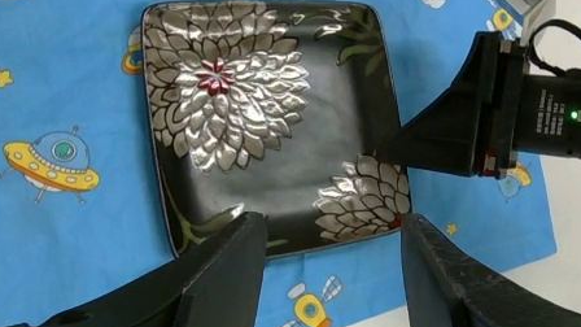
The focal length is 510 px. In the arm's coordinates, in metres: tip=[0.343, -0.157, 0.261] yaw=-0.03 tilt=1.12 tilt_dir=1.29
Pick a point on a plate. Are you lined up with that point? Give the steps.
Plate: at (272, 95)
Spot straight below the gripper: (186, 240)
Gap right in the picture ≈ 0.059 m
Gap up in the picture ≈ 0.114 m
Picture right, in the arm's axes = (cos(yaw), sin(yaw)) = (cos(-0.03), sin(-0.03)) = (1.000, -0.030)
Picture up, in the arm's axes = (-sin(yaw), cos(yaw)) = (0.030, 1.000)
Move = gap right * picture right + gap up * picture up = 0.059 * (1.000, -0.030) + 0.114 * (0.030, 1.000) = (0.062, 0.112) m
Goal = tip + move = (0.343, -0.157) + (0.062, 0.112) = (0.405, -0.045) m
Length of the move = sqrt(0.062^2 + 0.112^2) = 0.128 m
Lined up (within 0.02 m)? 0.128 >= 0.02, so no
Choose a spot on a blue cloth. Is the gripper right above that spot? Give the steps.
Blue cloth: at (39, 62)
Spot straight below the gripper: (186, 240)
Gap right in the picture ≈ -0.102 m
Gap up in the picture ≈ 0.116 m
Picture right, in the arm's axes = (cos(yaw), sin(yaw)) = (cos(-0.03), sin(-0.03)) = (1.000, -0.030)
Picture up, in the arm's axes = (-sin(yaw), cos(yaw)) = (0.030, 1.000)
Move = gap right * picture right + gap up * picture up = -0.102 * (1.000, -0.030) + 0.116 * (0.030, 1.000) = (-0.099, 0.119) m
Goal = tip + move = (0.343, -0.157) + (-0.099, 0.119) = (0.244, -0.038) m
Length of the move = sqrt((-0.099)^2 + 0.119^2) = 0.155 m
Lined up (within 0.02 m)? 0.155 >= 0.02, so no
